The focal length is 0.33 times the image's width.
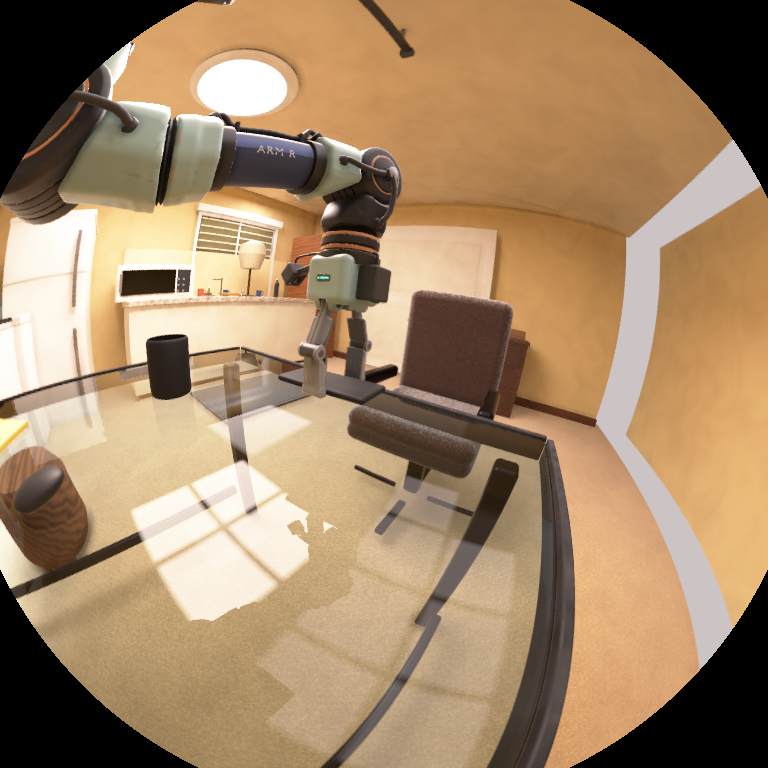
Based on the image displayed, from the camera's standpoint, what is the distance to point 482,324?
1.09 meters

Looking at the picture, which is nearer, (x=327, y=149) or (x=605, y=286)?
(x=327, y=149)

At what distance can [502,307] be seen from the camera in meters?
1.03

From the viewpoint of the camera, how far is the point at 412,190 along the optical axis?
2703 mm

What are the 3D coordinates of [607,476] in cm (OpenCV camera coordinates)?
(187.0, 77.4, 147.5)

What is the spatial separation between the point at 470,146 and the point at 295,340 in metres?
3.14

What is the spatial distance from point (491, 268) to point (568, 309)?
1108 mm

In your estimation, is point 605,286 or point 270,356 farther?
point 605,286

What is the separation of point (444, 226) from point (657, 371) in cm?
331.0

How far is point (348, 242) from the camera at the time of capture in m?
0.22

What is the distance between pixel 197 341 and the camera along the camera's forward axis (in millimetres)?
2124

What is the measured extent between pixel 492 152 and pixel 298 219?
336.3 cm

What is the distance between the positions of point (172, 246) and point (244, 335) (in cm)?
160.7

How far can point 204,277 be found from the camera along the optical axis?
102.44 inches

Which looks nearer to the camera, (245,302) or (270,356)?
(270,356)

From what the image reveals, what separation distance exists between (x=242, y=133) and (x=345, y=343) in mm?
4192

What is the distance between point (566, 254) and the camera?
235.5 centimetres

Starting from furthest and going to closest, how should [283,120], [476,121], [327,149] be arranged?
[283,120] → [476,121] → [327,149]

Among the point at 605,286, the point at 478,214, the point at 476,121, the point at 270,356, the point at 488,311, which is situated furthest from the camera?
the point at 478,214

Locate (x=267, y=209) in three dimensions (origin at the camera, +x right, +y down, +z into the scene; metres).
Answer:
(-1.815, -2.719, 3.074)

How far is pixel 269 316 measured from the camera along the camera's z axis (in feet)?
9.46

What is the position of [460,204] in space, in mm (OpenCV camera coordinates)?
(1058, -2482, 2844)

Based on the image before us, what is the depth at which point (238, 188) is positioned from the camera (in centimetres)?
250.2
